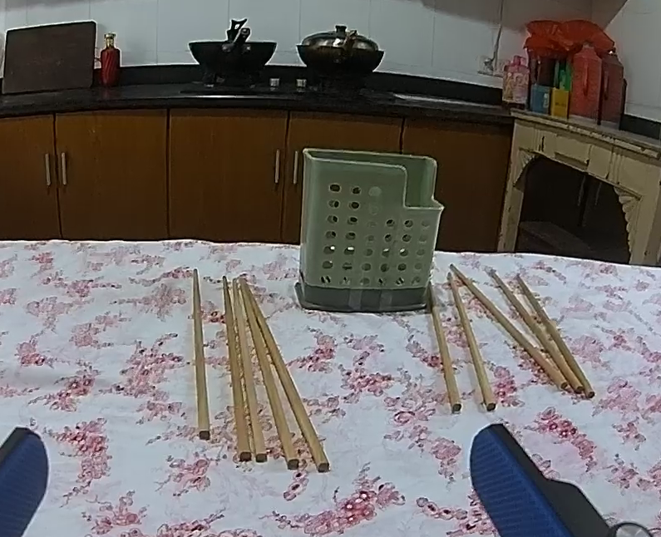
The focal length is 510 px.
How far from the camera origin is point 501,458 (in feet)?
0.349

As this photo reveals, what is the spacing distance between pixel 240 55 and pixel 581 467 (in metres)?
1.643

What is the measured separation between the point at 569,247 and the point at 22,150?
175.7cm

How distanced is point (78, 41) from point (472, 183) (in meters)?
1.661

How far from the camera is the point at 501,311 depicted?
20.94 inches

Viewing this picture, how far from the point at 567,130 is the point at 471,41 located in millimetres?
1004

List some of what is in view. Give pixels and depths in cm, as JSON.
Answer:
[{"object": "green perforated utensil holder", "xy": [367, 227], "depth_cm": 46.5}, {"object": "floral cloth", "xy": [65, 380], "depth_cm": 33.2}, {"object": "dark counter", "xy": [96, 103], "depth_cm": 144.1}, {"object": "worn cream side table", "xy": [655, 189], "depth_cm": 97.4}]

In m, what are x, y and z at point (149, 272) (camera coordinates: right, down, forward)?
(-0.197, 0.003, 0.534)

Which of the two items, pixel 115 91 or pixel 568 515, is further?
pixel 115 91

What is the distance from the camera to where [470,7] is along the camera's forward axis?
2.051m

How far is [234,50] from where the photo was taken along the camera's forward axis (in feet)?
5.234

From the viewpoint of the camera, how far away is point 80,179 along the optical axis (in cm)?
151.8

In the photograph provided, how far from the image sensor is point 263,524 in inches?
9.60

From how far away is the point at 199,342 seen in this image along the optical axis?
408 mm

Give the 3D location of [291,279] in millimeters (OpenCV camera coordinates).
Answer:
(-42, 12, 549)

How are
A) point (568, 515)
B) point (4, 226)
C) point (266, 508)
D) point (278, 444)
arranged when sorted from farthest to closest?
point (4, 226), point (278, 444), point (266, 508), point (568, 515)

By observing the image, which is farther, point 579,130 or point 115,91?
point 115,91

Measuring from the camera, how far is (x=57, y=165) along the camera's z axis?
4.868 feet
